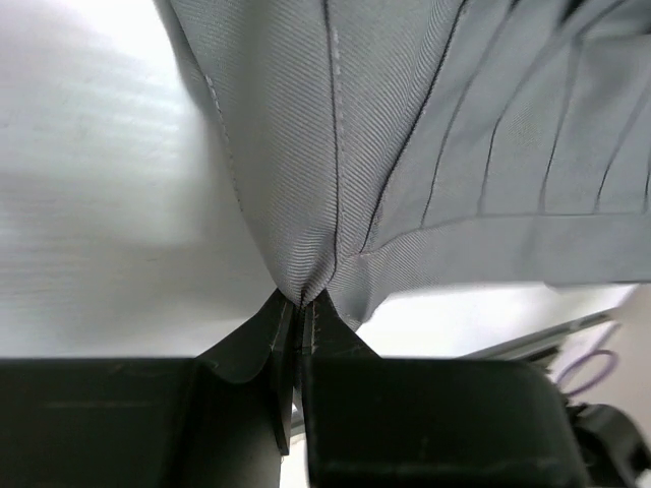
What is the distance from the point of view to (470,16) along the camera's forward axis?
0.492 feet

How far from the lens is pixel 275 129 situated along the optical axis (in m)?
0.122

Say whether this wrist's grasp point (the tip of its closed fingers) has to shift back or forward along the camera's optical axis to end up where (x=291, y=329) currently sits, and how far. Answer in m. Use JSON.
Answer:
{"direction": "back", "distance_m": 0.036}

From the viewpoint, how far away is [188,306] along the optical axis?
16.7 centimetres

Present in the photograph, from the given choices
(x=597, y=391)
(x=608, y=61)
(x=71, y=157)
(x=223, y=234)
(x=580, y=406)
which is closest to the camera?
(x=71, y=157)

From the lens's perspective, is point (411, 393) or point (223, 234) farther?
point (223, 234)

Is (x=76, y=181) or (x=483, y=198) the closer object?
(x=76, y=181)

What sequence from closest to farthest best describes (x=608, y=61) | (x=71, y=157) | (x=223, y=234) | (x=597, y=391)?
(x=71, y=157), (x=223, y=234), (x=608, y=61), (x=597, y=391)

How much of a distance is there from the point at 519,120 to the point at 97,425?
0.762 ft

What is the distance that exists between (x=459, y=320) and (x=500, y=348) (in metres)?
0.146

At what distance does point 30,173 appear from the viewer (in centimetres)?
11.0

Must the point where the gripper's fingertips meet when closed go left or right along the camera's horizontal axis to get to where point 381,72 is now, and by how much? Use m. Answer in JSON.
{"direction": "right", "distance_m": 0.027}

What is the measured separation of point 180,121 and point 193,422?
0.340ft

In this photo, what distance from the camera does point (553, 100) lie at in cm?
21.4

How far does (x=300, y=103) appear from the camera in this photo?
0.398 ft

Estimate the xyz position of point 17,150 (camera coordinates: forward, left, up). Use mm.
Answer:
(105, 80, 26)

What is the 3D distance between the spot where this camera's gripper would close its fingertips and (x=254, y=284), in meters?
0.038

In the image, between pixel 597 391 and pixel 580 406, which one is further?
pixel 597 391

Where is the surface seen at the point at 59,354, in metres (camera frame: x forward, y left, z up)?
(0.148, 0.097, -0.040)

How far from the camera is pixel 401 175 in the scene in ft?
0.583

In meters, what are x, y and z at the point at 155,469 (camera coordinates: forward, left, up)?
(0.032, 0.013, -0.018)

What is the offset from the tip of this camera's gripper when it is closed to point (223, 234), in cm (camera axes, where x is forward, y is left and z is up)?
(0.6, 3.1, 2.2)

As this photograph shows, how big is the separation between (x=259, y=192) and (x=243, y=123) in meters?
0.023

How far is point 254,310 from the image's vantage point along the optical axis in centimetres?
19.0

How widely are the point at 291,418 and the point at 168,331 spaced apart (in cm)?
8.3

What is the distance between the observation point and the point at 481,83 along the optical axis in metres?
0.178
